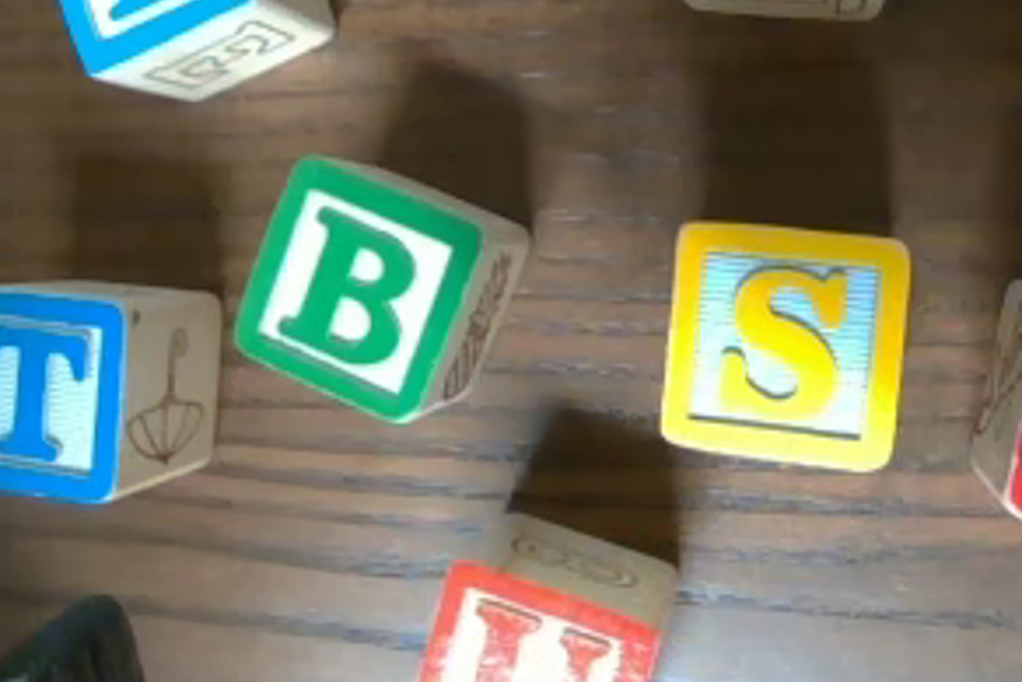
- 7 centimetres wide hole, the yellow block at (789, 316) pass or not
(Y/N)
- Y
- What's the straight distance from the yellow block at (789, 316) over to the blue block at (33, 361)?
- The distance is about 11.1 centimetres.
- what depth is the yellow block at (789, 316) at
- Looks like 14.8 centimetres.
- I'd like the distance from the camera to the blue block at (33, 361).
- Approximately 17.0 centimetres.
